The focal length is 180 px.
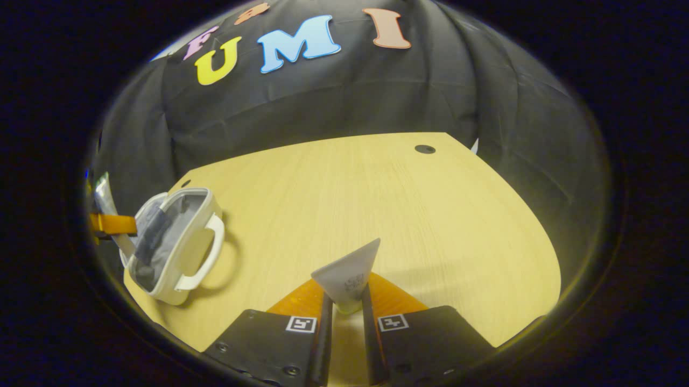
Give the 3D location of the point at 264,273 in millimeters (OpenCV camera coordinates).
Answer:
(-114, 120, 199)

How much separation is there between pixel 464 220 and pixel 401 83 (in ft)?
2.00

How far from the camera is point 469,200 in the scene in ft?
0.83

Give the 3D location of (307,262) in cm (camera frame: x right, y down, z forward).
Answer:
(-5.2, 9.7, 21.2)

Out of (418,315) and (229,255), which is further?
(229,255)

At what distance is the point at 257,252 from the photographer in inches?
9.00

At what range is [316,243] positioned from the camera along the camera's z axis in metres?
0.23

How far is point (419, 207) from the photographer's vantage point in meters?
0.26

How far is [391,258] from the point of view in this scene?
0.658ft

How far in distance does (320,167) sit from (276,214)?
0.16m

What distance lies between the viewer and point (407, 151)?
404 millimetres

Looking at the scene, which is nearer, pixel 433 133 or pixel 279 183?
pixel 279 183

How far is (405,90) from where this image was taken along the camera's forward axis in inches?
20.23

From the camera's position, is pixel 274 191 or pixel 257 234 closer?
pixel 257 234

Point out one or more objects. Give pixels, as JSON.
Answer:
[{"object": "small grey-white tube", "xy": [349, 271]}, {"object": "suitcase", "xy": [172, 242]}]

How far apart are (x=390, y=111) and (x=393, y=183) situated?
450 mm

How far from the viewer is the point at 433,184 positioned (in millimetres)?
299

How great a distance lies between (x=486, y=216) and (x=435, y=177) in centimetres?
13.8
